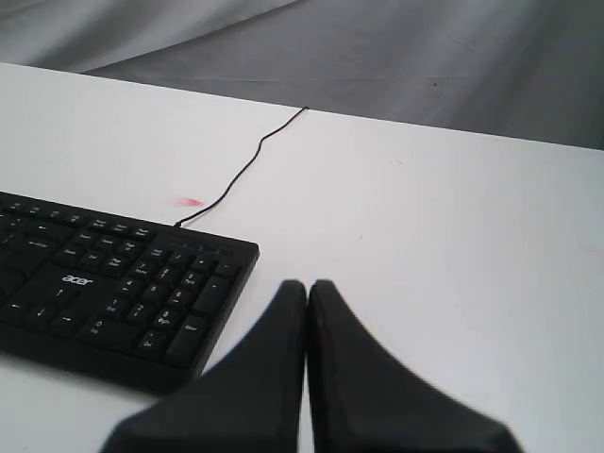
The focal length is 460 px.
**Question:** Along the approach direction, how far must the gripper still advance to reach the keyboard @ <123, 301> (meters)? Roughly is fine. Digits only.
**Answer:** 0.17

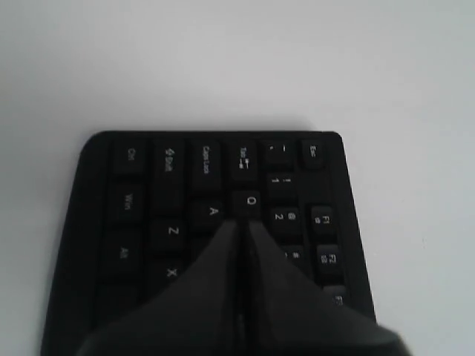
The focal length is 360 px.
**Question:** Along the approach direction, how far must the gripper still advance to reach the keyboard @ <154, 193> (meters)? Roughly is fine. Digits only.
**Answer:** 0.06

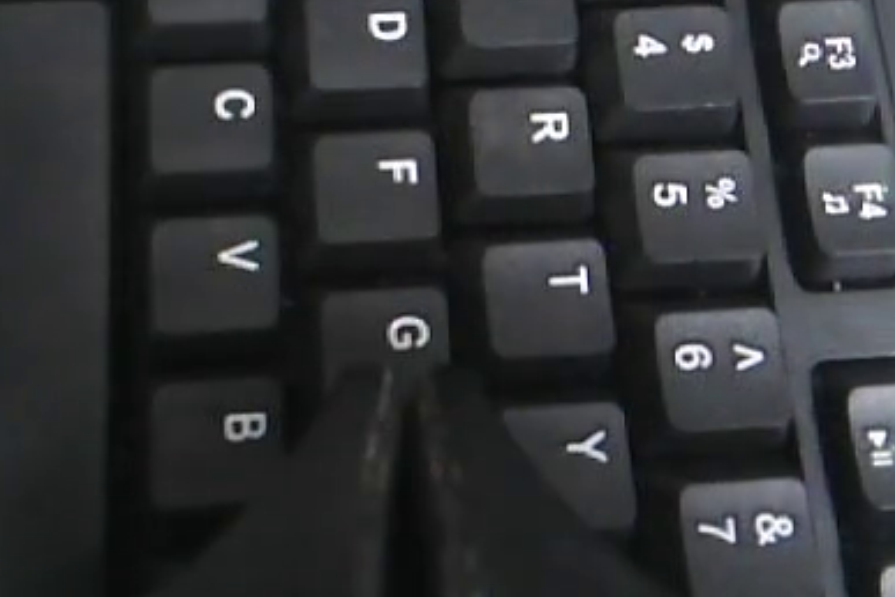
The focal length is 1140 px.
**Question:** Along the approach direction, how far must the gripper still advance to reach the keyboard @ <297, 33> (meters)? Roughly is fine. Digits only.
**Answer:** 0.04

